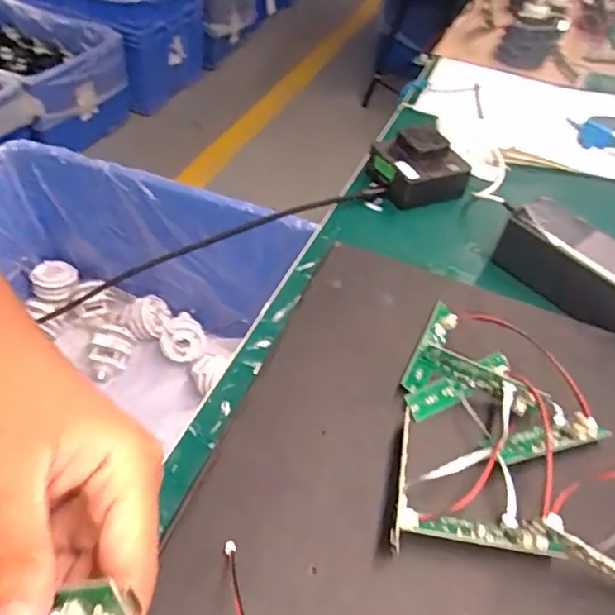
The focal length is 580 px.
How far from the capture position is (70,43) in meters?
1.796

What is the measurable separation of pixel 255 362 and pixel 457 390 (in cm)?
13.7

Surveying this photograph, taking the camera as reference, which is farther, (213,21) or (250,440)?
(213,21)

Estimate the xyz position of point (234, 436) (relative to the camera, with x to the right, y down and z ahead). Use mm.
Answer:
(-43, 76, 341)

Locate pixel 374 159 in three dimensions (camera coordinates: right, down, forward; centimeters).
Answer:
(6.4, -14.1, 55.1)

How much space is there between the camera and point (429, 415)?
363 mm

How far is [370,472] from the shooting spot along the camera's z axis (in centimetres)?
33.1

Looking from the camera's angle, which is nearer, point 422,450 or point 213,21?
point 422,450

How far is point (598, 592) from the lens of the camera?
0.291 metres

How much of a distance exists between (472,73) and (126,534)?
70.4 cm

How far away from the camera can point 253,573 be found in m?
0.291

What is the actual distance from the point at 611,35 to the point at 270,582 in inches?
32.06

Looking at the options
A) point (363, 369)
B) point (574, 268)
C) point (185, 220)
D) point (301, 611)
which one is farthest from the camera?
point (185, 220)

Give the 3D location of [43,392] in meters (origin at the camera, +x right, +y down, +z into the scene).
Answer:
(-0.099, 0.032, 0.217)

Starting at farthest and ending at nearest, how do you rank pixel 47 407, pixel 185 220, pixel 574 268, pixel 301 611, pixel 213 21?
pixel 213 21
pixel 185 220
pixel 574 268
pixel 301 611
pixel 47 407

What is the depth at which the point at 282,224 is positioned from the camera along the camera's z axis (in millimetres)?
802

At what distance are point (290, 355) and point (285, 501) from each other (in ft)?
0.332

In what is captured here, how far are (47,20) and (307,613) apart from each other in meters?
2.000

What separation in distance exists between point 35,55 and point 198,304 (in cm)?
139.9

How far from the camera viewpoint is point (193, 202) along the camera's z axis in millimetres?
825

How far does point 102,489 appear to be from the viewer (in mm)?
197

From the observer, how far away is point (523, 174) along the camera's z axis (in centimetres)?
57.2

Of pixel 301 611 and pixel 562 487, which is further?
pixel 562 487
